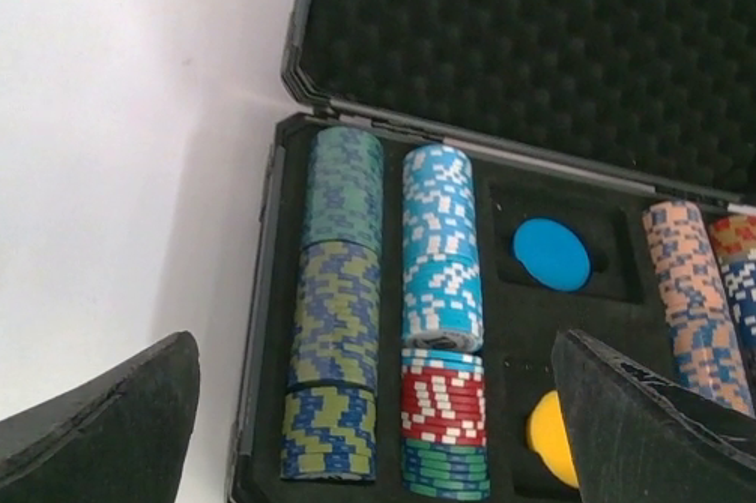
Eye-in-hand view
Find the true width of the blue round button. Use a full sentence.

The width across the blue round button works out to 49 mm.

